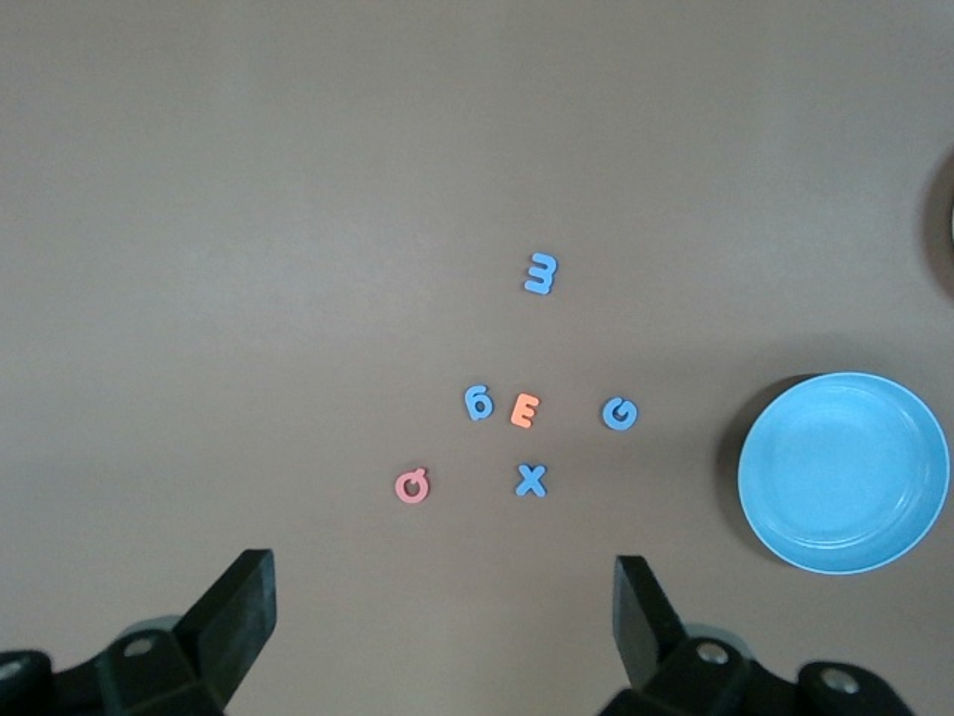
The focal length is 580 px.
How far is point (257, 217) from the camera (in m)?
0.577
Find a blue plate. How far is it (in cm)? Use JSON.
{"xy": [844, 472], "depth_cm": 56.6}
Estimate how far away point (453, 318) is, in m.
0.578
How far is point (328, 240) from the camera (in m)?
0.576
